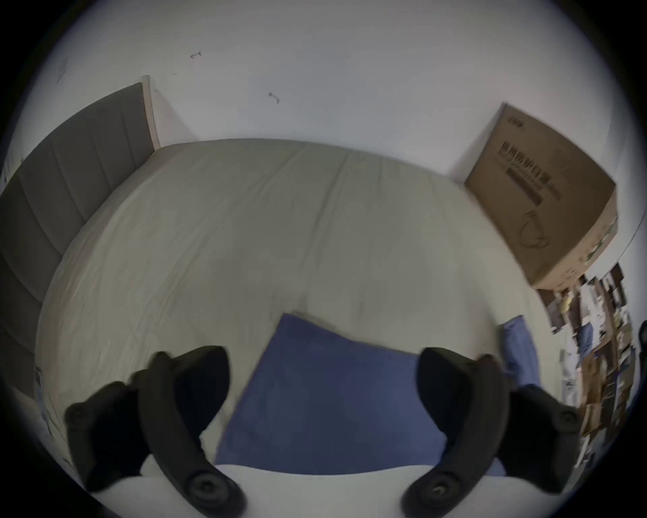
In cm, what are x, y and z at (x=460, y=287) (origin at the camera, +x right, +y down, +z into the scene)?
(27.0, 5.4, 31.6)

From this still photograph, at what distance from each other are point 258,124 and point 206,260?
63.2 cm

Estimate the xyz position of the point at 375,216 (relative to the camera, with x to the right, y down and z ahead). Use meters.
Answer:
(0.110, -0.094, 0.392)

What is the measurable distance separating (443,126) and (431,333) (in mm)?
796

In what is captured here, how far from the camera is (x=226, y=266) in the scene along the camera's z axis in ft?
0.865

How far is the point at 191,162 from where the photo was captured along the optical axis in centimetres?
43.5

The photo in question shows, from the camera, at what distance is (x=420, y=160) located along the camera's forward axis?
69.7 centimetres

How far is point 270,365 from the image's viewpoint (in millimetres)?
197

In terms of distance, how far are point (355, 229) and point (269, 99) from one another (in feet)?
2.009

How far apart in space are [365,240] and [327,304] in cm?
14.6

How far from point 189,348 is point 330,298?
20.2 cm

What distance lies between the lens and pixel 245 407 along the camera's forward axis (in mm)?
161

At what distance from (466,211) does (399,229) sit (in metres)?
0.376

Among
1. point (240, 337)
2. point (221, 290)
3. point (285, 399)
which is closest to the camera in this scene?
point (285, 399)

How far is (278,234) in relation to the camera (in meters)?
0.316

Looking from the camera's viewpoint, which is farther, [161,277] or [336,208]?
[336,208]

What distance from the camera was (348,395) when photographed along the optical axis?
187 mm

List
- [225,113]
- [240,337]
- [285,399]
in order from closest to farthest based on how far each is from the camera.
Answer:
[285,399] → [240,337] → [225,113]

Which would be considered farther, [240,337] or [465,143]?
[465,143]

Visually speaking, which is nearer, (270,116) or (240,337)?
(240,337)

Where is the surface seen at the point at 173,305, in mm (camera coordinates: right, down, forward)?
(-212, 65, 211)

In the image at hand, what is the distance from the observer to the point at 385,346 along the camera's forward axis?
231 mm

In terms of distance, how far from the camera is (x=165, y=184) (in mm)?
361
